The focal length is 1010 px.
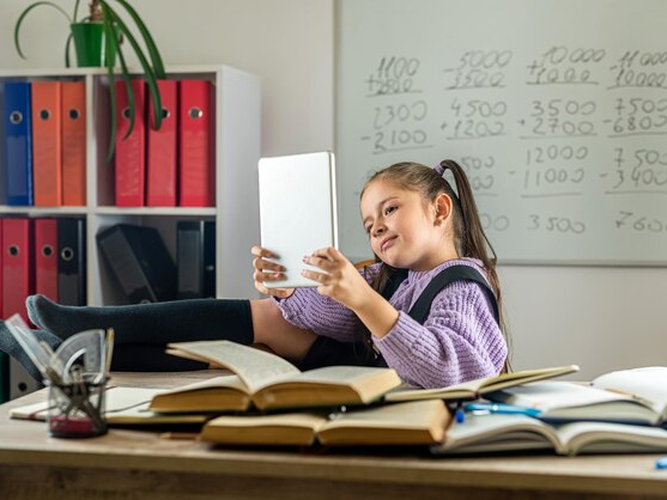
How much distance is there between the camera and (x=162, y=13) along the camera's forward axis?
333cm

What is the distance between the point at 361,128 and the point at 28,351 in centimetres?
210

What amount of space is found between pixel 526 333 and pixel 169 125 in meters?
1.26

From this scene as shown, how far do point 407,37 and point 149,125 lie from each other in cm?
84

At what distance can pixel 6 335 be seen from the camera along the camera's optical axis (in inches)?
72.6

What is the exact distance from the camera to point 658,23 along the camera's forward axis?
116 inches

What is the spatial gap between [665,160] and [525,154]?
1.34 feet

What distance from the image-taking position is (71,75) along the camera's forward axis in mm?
3179

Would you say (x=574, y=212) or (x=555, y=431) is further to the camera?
(x=574, y=212)

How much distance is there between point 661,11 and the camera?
2952mm

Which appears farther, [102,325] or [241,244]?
[241,244]

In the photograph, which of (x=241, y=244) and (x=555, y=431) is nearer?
(x=555, y=431)

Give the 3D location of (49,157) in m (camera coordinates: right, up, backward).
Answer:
(-0.86, 0.28, -3.07)

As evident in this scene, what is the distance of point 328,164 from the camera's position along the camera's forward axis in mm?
1605

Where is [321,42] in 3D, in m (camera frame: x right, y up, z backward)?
(-0.04, 0.66, -3.22)

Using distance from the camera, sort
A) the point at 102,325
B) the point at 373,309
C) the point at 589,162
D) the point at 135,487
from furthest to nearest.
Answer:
the point at 589,162 → the point at 102,325 → the point at 373,309 → the point at 135,487

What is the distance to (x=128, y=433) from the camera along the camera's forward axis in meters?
1.20

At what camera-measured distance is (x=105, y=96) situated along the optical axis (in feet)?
10.1

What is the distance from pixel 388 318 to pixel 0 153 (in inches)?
83.7

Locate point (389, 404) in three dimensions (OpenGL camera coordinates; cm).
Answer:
(7, -19, -122)

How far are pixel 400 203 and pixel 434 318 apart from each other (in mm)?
357

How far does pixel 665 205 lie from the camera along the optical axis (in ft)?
9.74

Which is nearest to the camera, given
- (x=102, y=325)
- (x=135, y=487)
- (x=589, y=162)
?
(x=135, y=487)
